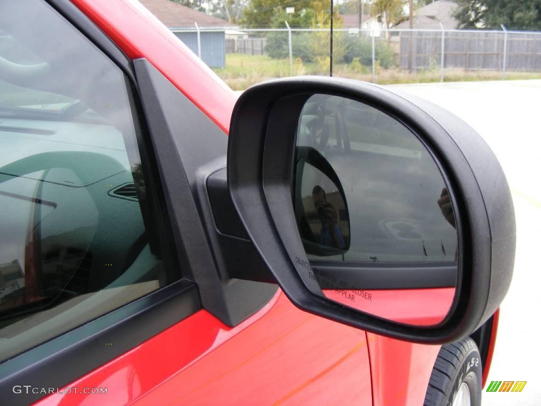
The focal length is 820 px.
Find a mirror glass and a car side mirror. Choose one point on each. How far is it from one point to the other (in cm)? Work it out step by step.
Mirror glass: at (374, 212), depth ~ 69.8 cm
Car side mirror: at (372, 206), depth ~ 69.8 cm
Gap in the image plane ~ 0.5 cm
Depth gap = 69.8 - 69.8 = 0.0 cm
Distance = sqrt(gap in the image plane**2 + depth gap**2) = sqrt(0.5**2 + 0.0**2) = 0.5 cm
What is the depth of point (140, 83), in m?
0.676
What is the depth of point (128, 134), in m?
0.686
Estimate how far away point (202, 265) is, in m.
0.698
